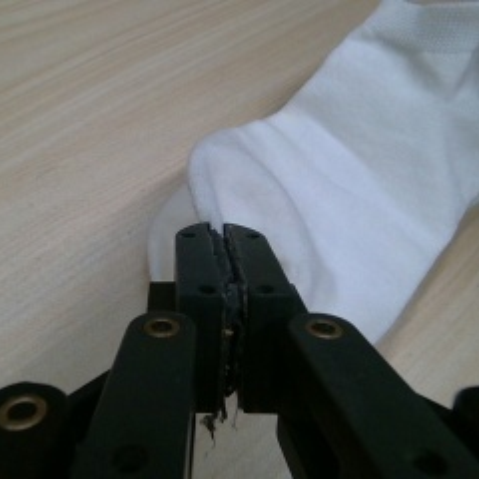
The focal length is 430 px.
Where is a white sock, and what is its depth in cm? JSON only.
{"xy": [354, 176], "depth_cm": 16.7}
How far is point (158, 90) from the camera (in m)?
0.19
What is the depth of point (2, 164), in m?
0.16
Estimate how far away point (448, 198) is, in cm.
16.6
